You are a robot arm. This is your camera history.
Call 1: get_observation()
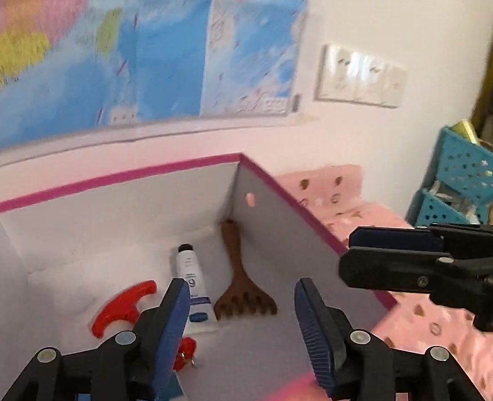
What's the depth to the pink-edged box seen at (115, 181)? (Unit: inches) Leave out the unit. 10.0
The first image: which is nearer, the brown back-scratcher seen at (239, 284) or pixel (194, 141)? brown back-scratcher seen at (239, 284)
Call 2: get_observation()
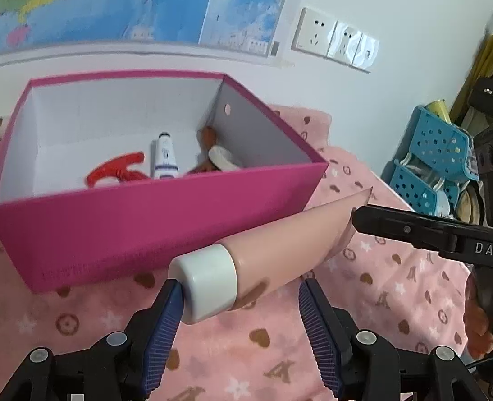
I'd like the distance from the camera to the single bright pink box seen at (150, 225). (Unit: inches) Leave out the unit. 7.7
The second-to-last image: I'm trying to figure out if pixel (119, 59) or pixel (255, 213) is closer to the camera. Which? pixel (119, 59)
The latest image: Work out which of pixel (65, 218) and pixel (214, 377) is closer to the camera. pixel (65, 218)
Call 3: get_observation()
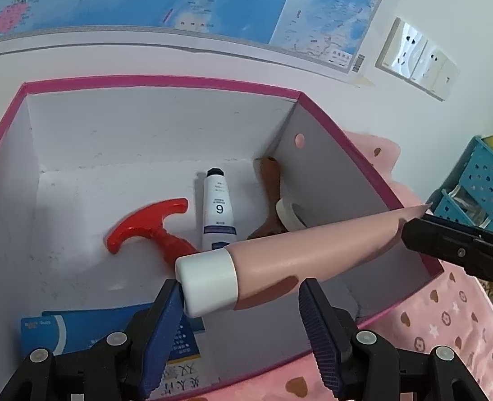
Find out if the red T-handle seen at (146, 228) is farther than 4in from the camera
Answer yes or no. Yes.
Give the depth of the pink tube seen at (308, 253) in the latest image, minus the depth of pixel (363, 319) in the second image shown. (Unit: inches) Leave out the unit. -4.1
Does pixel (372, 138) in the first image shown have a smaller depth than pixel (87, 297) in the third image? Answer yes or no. No.
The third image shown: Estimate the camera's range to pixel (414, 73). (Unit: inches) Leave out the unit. 14.3
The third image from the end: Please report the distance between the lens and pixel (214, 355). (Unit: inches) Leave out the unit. 8.7
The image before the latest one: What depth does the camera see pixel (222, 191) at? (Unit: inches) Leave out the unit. 8.2
